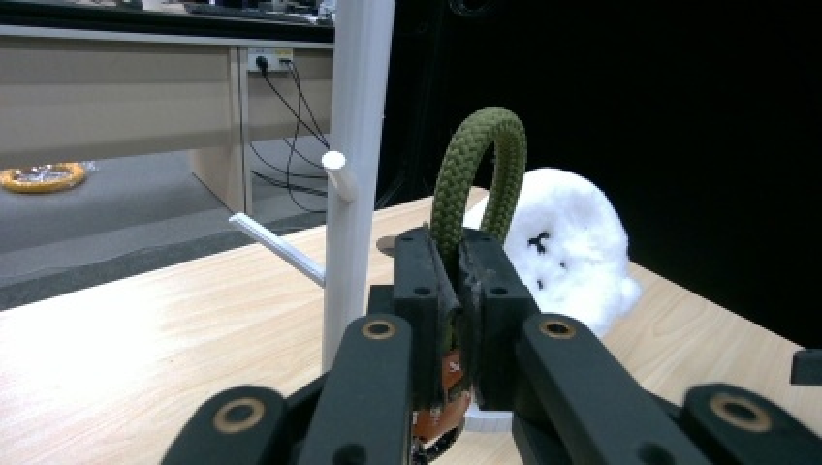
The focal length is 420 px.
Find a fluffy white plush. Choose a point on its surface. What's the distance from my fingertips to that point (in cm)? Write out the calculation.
Where the fingertips would meet: pixel (446, 260), depth ≈ 11.4 cm
Fluffy white plush: pixel (567, 241), depth ≈ 30.2 cm
Forward = object depth - fingertip depth = 30.2 - 11.4 = 18.8 cm
Right of the fingertips ≈ 10.3 cm
Down from the fingertips ≈ -0.1 cm
Distance = √(forward² + right² + down²) = √(18.8² + 10.3² + (-0.1)²) = 21.4 cm
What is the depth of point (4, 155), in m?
1.158
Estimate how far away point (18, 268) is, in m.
1.317
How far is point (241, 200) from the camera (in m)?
1.706
